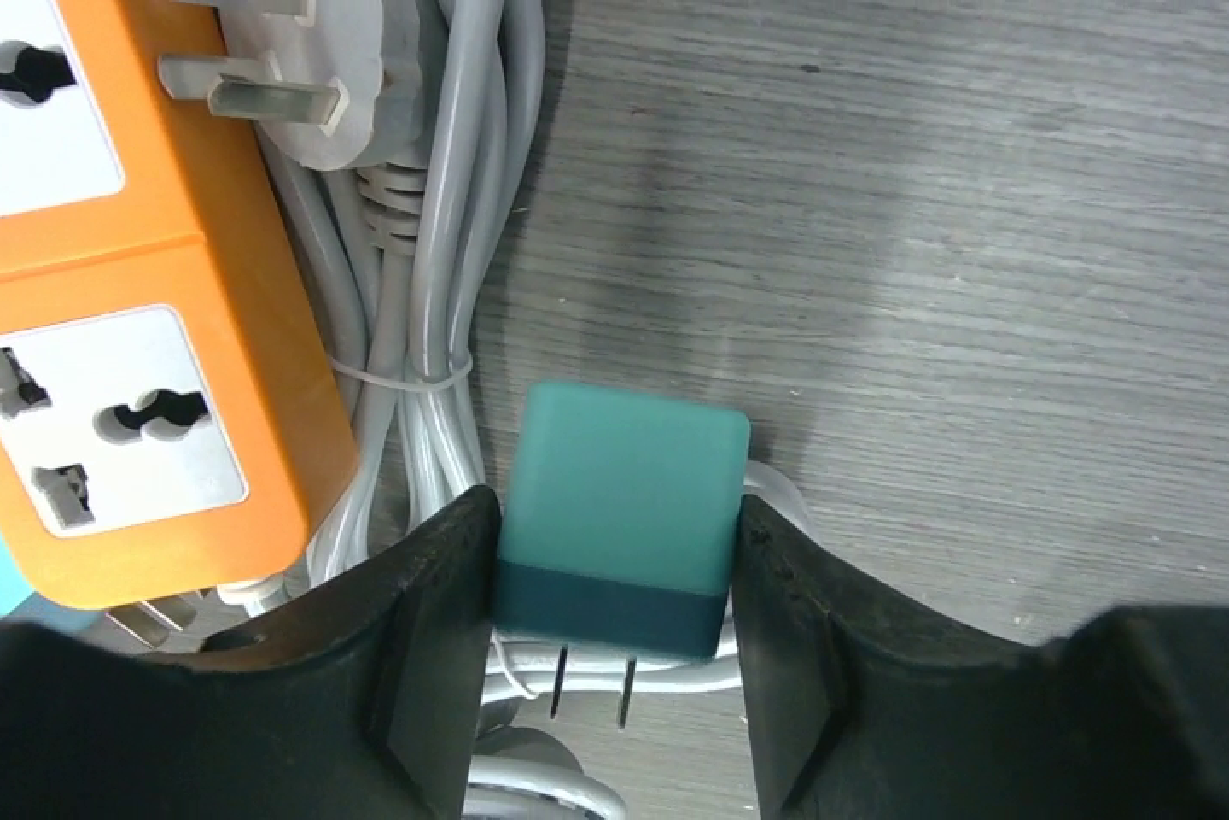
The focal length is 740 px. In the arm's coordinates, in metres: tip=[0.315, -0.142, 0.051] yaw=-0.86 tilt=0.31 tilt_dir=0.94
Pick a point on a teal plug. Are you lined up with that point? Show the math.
Teal plug: at (620, 520)
Going straight down, the gripper lands at: (610, 503)
Offset right in the picture: about 0.004 m
Offset up in the picture: about 0.014 m, after correcting for the viewing angle (in raw pixels, the point is below the landing spot)
Picture right, in the arm's axes = (cos(yaw), sin(yaw)) = (cos(-0.86), sin(-0.86)) = (0.652, -0.758)
Picture up, in the arm's axes = (-sin(yaw), cos(yaw)) = (0.758, 0.652)
Move = offset right * picture right + offset up * picture up = 0.004 * (0.652, -0.758) + 0.014 * (0.758, 0.652) = (0.013, 0.006) m
Target = tip + move = (0.315, -0.142) + (0.013, 0.006) = (0.328, -0.136) m
Distance to move = sqrt(0.013^2 + 0.006^2) = 0.014 m
Lined up (within 0.02 m)? 0.014 < 0.02, so yes
